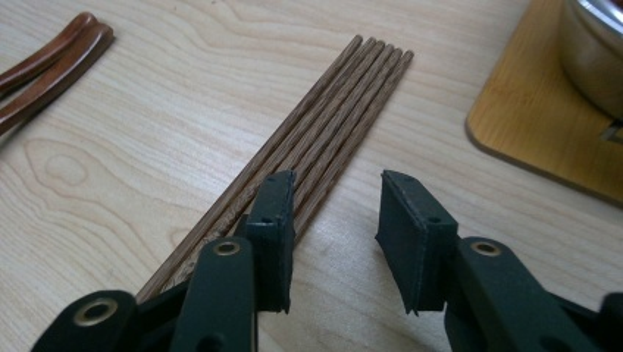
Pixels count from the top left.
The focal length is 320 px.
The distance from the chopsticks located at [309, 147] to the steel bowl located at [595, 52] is 11 centimeters.
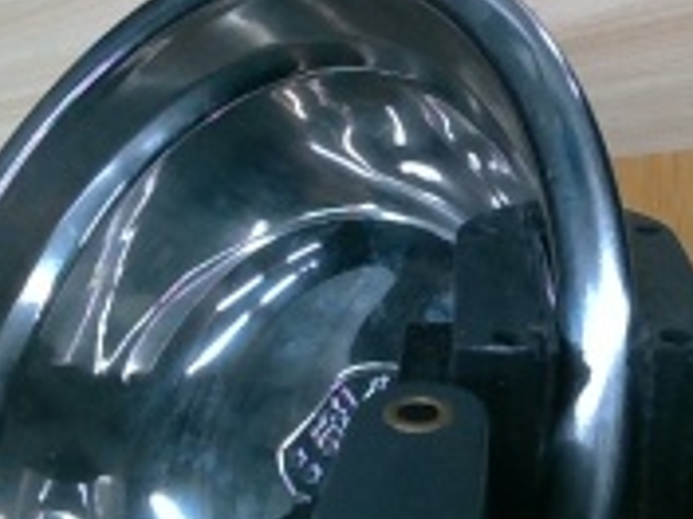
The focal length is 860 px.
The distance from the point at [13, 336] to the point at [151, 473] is 3 centimeters.
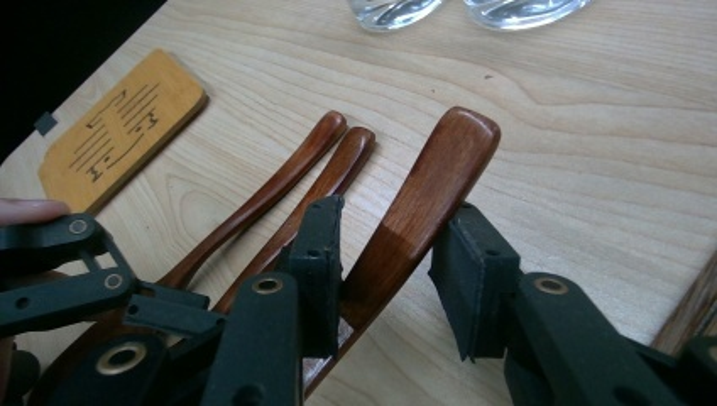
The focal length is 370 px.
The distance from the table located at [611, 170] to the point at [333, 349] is 11 centimeters.
